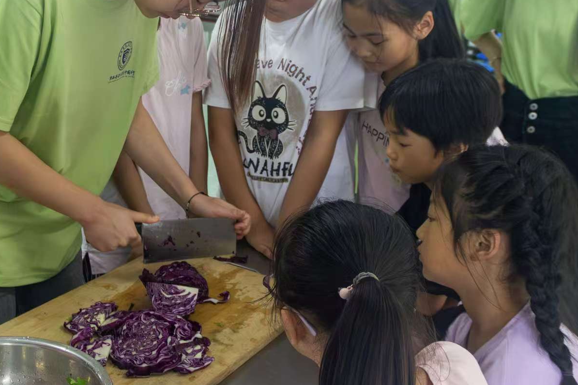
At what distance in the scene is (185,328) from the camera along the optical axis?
131cm

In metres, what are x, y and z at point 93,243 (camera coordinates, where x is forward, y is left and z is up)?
(1.40, 0.38, -0.10)

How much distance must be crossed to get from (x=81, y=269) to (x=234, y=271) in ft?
1.22

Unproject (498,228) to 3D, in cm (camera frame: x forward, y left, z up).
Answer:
(124, -34, -6)

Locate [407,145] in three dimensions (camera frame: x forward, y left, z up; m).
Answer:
(1.68, -0.27, 0.11)

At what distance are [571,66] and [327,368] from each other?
165cm

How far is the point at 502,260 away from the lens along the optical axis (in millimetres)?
1262

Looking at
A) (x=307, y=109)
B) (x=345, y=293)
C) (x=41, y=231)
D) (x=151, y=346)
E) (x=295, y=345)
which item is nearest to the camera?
(x=345, y=293)

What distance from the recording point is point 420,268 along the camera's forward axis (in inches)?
43.1

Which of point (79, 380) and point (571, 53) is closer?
point (79, 380)

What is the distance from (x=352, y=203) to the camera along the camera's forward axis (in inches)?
41.0

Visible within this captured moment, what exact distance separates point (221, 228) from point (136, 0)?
539mm

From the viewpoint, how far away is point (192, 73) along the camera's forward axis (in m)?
1.90

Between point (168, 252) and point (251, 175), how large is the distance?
1.49ft

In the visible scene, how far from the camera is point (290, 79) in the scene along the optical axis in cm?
184

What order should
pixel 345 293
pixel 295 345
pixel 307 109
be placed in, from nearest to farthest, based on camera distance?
pixel 345 293
pixel 295 345
pixel 307 109

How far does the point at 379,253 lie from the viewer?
0.95 metres

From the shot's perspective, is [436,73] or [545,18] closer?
[436,73]

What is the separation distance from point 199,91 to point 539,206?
1.01 m

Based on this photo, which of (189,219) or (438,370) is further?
(189,219)

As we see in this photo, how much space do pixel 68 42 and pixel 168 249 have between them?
1.66 feet

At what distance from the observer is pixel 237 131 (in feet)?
6.37

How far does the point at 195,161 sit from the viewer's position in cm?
203
